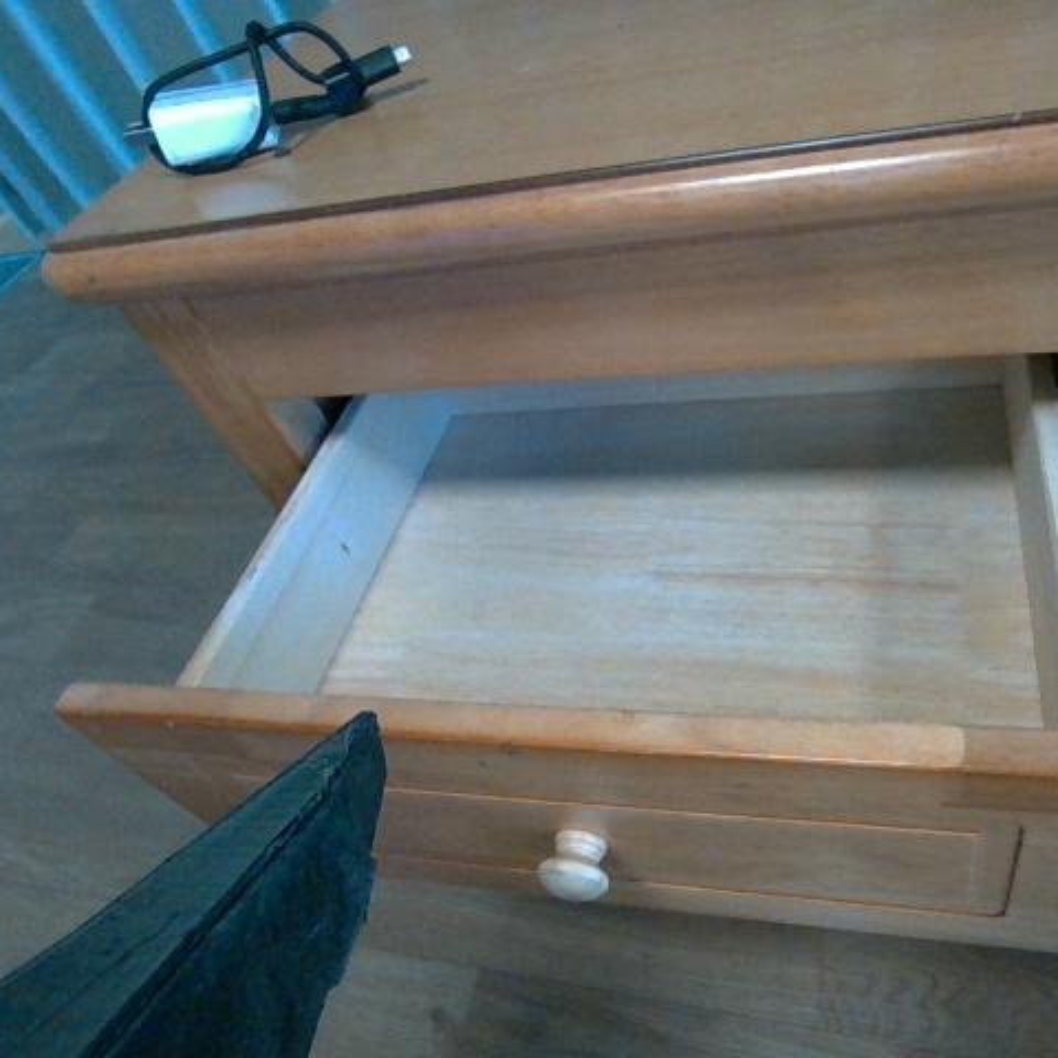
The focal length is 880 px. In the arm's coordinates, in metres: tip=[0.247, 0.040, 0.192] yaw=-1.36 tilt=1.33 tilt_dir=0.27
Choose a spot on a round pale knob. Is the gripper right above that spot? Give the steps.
Round pale knob: pixel (571, 876)
Where the gripper would land: below the image
Gap right in the image ≈ -0.082 m
Gap up in the image ≈ 0.076 m
Image right, in the arm's axes = (cos(yaw), sin(yaw)) = (cos(-1.36), sin(-1.36)) = (0.209, -0.978)
Image up, in the arm's axes = (-sin(yaw), cos(yaw)) = (0.978, 0.209)
Move = gap right * image right + gap up * image up = -0.082 * (0.209, -0.978) + 0.076 * (0.978, 0.209) = (0.057, 0.096) m
New position = tip + move = (0.247, 0.040) + (0.057, 0.096) = (0.304, 0.136) m
Length of the move = sqrt(0.057^2 + 0.096^2) = 0.112 m
Lined up (within 0.02 m)? 0.112 >= 0.02, so no
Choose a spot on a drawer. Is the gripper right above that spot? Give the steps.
Drawer: pixel (757, 629)
Where the gripper would land: below the image
Gap right in the image ≈ -0.016 m
Gap up in the image ≈ 0.206 m
Image right, in the arm's axes = (cos(yaw), sin(yaw)) = (cos(-1.36), sin(-1.36)) = (0.209, -0.978)
Image up, in the arm's axes = (-sin(yaw), cos(yaw)) = (0.978, 0.209)
Move = gap right * image right + gap up * image up = -0.016 * (0.209, -0.978) + 0.206 * (0.978, 0.209) = (0.198, 0.059) m
New position = tip + move = (0.247, 0.040) + (0.198, 0.059) = (0.445, 0.099) m
Length of the move = sqrt(0.198^2 + 0.059^2) = 0.207 m
Lined up (within 0.02 m)? 0.207 >= 0.02, so no
